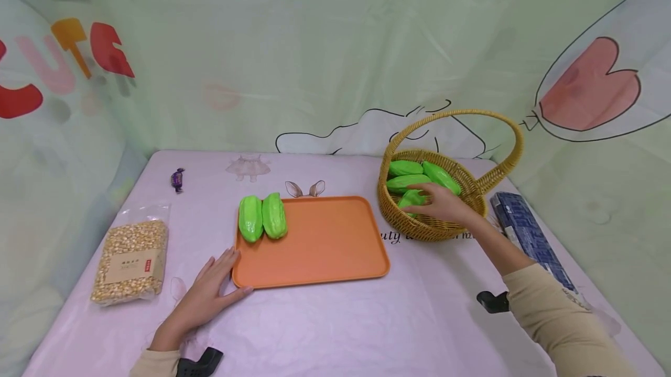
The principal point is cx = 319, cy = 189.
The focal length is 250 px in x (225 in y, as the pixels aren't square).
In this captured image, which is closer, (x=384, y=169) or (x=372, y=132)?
(x=384, y=169)

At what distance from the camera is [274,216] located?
1.668 ft

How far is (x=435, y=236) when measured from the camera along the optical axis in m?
0.515

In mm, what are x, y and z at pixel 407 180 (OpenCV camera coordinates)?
(214, -25, 609)

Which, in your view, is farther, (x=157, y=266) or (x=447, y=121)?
(x=447, y=121)

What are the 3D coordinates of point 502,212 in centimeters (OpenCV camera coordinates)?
(44.5, 6.3, 61.0)

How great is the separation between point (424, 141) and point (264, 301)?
611 mm

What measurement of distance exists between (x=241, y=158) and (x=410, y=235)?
0.483 m

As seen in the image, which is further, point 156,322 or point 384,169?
point 384,169

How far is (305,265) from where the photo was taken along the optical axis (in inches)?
19.07

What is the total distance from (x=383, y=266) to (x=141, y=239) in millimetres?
456

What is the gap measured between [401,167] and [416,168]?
0.157 feet

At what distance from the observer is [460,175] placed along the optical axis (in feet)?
2.055

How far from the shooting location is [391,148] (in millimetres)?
488

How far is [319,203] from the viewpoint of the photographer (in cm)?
59.2

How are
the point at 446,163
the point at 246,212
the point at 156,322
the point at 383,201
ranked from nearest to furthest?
the point at 156,322 → the point at 246,212 → the point at 383,201 → the point at 446,163

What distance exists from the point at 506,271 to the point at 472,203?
0.833ft

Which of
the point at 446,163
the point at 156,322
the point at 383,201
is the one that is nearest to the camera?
the point at 156,322

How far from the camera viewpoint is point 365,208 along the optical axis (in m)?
0.591

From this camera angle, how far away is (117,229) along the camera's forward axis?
18.26 inches

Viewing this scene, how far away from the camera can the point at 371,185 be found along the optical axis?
662 millimetres

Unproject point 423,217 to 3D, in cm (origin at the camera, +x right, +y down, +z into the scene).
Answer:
(24.0, 7.3, 58.0)

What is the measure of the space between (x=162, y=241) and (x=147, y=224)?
0.048 meters
